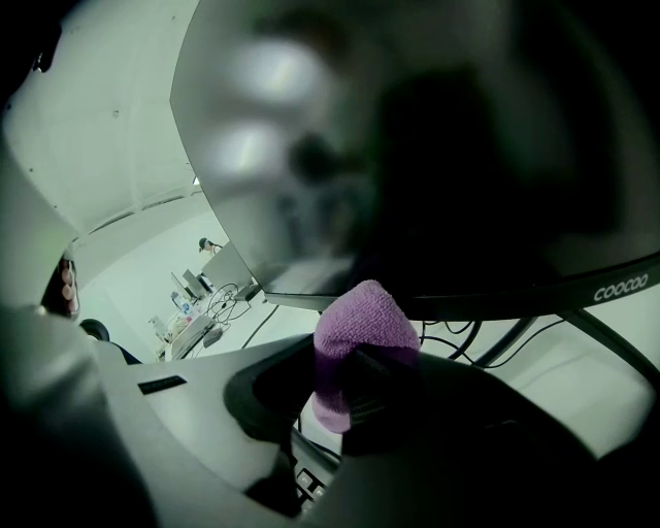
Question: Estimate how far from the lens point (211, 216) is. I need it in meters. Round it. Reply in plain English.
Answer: Along the camera's viewing axis, point (211, 216) is 4.01 meters out.

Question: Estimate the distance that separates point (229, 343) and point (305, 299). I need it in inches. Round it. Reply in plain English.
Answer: The 3D distance between point (229, 343) and point (305, 299) comes to 17 inches.

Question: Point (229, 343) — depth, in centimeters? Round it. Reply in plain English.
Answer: The distance from the camera to point (229, 343) is 40 centimeters.

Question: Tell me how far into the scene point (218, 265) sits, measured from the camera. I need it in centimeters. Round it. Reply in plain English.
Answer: Point (218, 265) lies at roughly 84 centimeters from the camera.

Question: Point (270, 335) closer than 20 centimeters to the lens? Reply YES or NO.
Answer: NO

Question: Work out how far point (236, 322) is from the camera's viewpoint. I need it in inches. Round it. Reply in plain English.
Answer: Point (236, 322) lies at roughly 20 inches from the camera.

